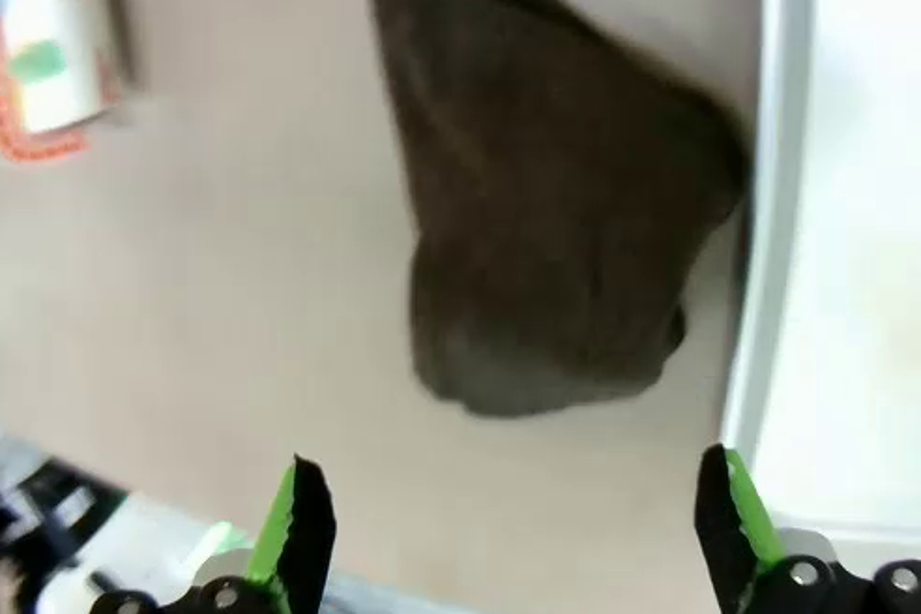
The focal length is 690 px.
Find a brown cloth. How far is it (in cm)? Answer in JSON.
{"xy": [571, 176], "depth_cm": 21.1}
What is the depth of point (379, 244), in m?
0.286
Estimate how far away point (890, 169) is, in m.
0.196
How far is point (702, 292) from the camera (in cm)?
24.4
